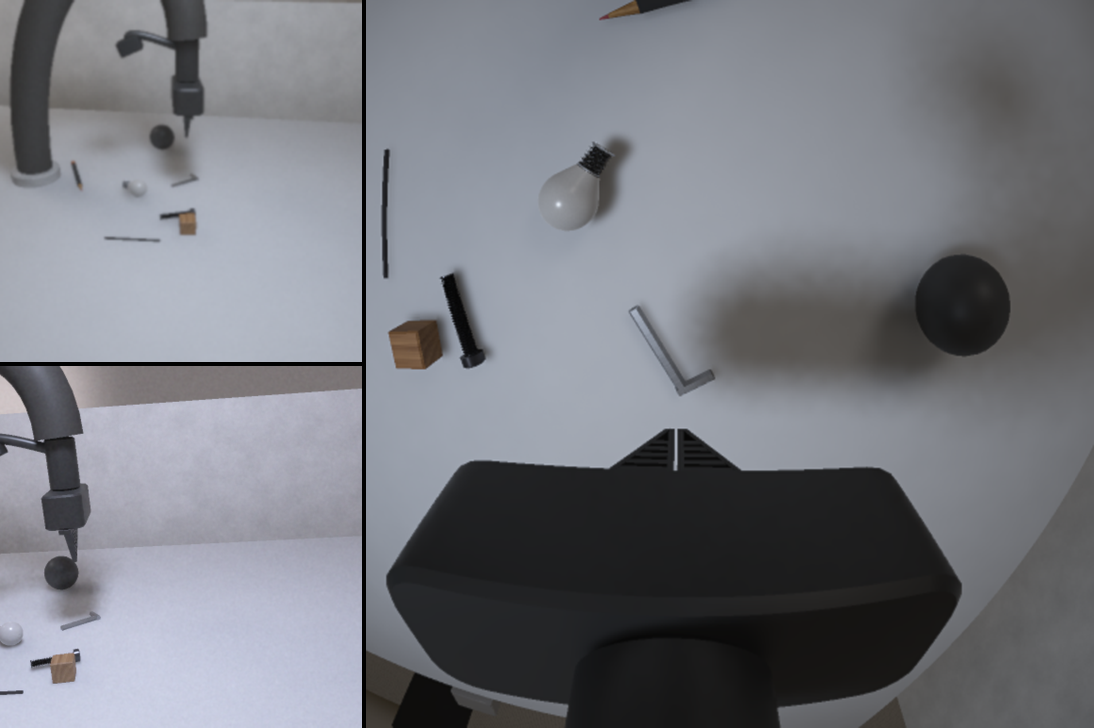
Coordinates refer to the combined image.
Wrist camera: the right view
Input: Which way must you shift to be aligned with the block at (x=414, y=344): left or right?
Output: left
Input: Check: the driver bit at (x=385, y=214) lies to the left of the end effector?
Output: Yep.
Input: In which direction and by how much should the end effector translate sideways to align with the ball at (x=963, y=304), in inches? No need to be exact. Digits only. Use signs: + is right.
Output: +6
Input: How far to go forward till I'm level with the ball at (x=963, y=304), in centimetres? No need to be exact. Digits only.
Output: 3
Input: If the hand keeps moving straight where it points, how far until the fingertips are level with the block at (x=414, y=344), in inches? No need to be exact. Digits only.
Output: 3
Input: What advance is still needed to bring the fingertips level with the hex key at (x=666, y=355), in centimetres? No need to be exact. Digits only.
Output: 8
